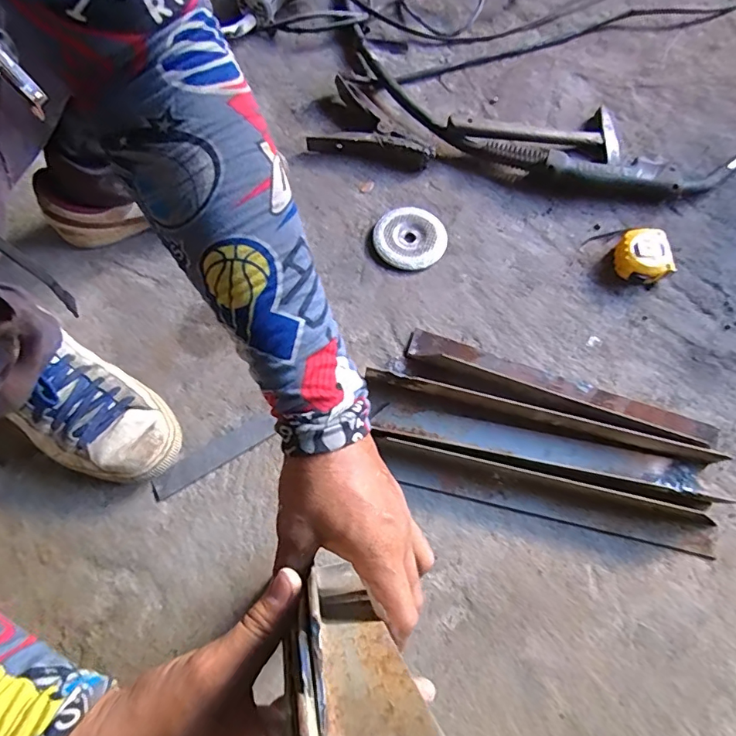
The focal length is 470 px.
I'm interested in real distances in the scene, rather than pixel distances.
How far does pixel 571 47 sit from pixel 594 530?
71.8 centimetres

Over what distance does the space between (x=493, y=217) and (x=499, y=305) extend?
0.131 m

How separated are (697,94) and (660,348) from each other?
43.7cm

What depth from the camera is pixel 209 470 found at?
507mm

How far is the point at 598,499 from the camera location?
1.643 ft

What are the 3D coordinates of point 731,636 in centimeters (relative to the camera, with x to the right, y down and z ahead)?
(36.4, 26.9, 47.4)

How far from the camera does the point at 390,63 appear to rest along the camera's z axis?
0.733 metres

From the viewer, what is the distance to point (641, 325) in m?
0.581

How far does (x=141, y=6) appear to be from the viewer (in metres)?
0.205

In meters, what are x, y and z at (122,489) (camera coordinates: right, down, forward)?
(-0.258, 0.128, 0.497)

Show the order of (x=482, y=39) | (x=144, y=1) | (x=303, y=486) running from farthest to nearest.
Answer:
1. (x=482, y=39)
2. (x=303, y=486)
3. (x=144, y=1)

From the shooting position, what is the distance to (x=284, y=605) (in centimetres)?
24.5

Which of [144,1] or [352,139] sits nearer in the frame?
[144,1]

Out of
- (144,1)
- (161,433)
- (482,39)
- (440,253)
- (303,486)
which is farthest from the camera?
(482,39)

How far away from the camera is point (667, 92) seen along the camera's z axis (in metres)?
0.704

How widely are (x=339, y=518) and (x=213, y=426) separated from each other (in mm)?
299

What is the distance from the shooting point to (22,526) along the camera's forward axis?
0.485 meters

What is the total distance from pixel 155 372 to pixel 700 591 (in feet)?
2.063

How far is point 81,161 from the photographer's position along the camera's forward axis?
476 mm

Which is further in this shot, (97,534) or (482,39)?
(482,39)

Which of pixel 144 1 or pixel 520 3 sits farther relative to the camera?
pixel 520 3

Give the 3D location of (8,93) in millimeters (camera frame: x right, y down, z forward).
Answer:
(-279, -213, 367)

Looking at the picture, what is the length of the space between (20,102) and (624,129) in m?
0.733
